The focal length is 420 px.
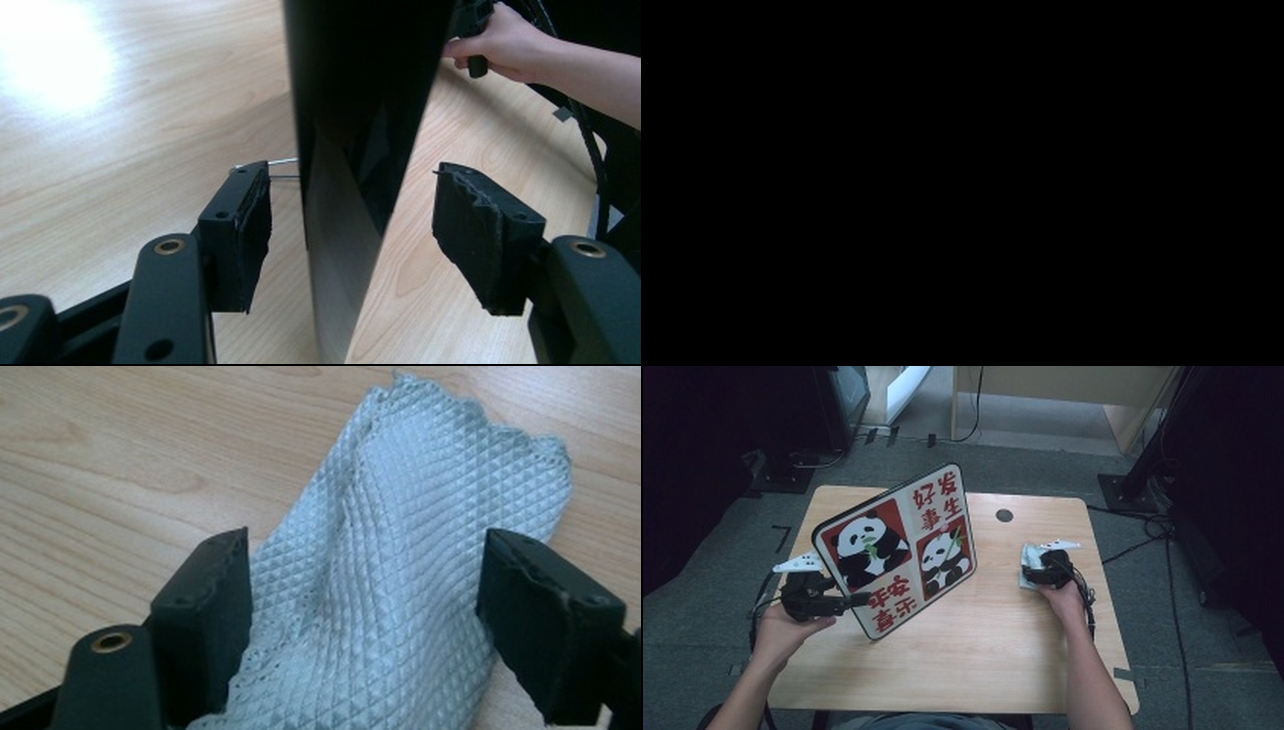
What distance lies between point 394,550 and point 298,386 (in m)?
0.09

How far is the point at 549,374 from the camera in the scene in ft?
0.48

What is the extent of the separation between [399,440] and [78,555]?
9.6cm

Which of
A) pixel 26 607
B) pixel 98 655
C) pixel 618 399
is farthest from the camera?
pixel 618 399

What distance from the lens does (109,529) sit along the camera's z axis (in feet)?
0.41

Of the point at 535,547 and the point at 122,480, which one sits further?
the point at 122,480

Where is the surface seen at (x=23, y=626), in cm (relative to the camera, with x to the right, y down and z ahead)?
(-7.9, 2.1, 11.4)

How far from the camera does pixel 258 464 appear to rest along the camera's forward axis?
0.439 feet

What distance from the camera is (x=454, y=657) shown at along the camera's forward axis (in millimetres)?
86

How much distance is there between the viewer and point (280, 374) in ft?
0.49

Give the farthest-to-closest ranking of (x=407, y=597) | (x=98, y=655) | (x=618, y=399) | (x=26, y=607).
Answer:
(x=618, y=399) → (x=26, y=607) → (x=407, y=597) → (x=98, y=655)

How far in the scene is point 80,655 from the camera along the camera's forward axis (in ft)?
0.20

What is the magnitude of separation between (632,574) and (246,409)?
0.13 m

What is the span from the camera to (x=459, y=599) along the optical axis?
0.09m

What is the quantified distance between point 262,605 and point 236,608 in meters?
0.01

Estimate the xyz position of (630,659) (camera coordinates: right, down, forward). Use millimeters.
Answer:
(45, 16, 60)

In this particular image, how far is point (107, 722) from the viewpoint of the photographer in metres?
0.05

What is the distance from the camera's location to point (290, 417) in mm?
141

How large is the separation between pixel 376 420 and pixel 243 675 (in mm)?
70

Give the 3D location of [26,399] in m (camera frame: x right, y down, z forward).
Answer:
(-0.103, -0.052, 0.148)

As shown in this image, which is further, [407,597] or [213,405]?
[213,405]

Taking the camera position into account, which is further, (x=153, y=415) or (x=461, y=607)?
(x=153, y=415)
